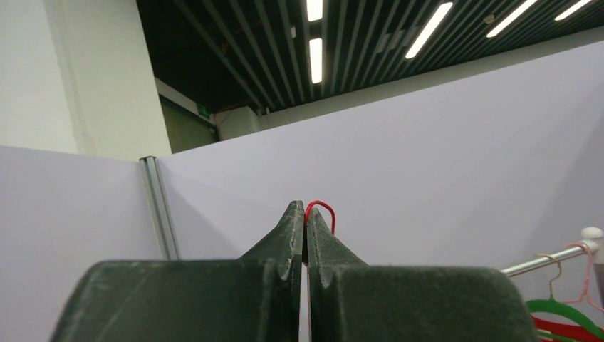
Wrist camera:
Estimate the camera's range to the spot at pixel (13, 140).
115.6 centimeters
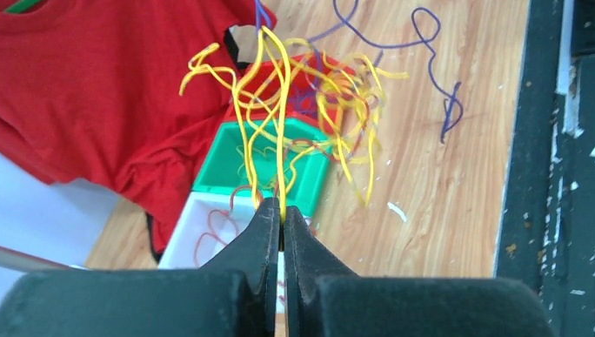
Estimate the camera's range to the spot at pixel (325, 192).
52.5 centimeters
